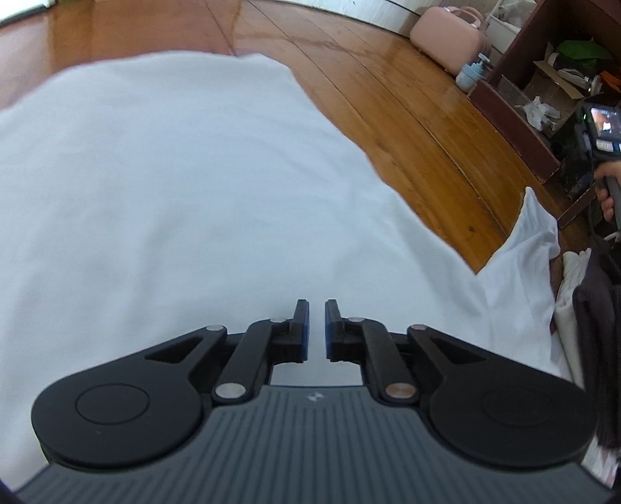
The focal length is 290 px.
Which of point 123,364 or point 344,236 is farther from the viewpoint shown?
point 344,236

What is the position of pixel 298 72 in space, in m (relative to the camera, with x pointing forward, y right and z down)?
(0.348, -0.023, -0.257)

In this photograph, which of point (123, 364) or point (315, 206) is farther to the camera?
point (315, 206)

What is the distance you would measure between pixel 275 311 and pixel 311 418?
0.378ft

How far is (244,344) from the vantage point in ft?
0.28

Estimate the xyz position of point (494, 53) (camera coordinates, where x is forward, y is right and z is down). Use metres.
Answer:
(0.625, 0.581, -0.652)

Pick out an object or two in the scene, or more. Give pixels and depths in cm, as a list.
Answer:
- pink case (446,35): 68.4 cm
- white garment (186,193): 18.4 cm
- blue bottle (471,71): 65.7 cm

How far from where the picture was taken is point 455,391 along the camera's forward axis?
0.06m

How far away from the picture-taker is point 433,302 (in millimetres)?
215

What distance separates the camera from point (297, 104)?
287mm

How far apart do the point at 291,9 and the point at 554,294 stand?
2.864 feet

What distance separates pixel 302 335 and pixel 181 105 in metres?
0.24

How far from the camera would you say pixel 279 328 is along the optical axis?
0.10 metres

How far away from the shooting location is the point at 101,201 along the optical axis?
15.6cm

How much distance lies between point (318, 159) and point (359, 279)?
11.7 centimetres

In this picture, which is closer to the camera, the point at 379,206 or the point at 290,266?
the point at 290,266

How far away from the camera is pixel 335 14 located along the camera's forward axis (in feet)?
2.24

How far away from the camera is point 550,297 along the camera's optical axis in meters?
0.30
